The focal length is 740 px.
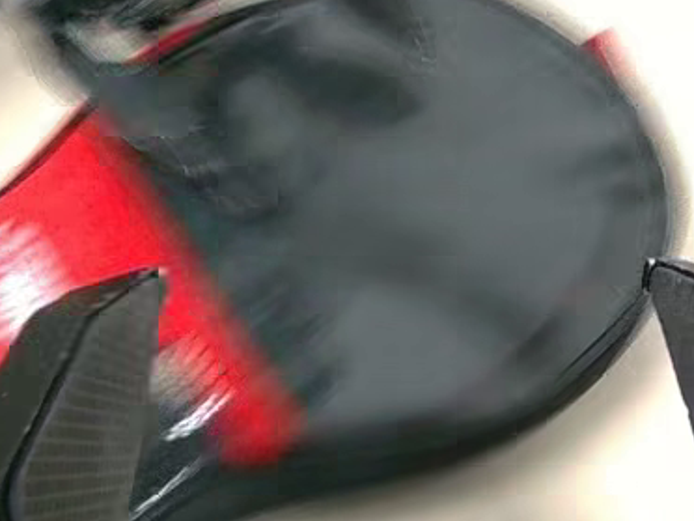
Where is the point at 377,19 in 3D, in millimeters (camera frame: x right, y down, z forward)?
(9, -71, 215)

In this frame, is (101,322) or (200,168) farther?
(200,168)

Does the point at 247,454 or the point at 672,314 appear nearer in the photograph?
the point at 672,314

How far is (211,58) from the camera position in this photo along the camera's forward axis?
0.244m

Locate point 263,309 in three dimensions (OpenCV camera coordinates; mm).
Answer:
(-23, 13, 203)

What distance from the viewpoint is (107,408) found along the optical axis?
0.080 meters

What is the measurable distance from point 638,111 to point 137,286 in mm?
190

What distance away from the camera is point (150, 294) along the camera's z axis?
0.096 metres

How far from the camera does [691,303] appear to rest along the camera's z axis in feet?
0.314

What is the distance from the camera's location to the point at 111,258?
20.7cm

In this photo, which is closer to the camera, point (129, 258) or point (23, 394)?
point (23, 394)

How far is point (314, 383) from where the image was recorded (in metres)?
0.194

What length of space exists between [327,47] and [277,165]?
0.049m

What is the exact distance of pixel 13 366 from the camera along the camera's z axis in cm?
7.2

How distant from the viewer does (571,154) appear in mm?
225

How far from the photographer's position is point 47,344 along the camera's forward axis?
0.244 ft

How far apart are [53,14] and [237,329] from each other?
10.5 centimetres

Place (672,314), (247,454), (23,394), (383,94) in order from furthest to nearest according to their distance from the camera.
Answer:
(383,94)
(247,454)
(672,314)
(23,394)

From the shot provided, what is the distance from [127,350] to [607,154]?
17.7 cm

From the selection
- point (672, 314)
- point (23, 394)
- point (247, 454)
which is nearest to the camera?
point (23, 394)

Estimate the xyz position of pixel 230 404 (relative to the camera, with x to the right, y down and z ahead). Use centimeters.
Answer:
(-2.9, 3.5, 18.3)

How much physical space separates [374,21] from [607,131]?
0.261 ft

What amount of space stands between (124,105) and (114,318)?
0.137 metres
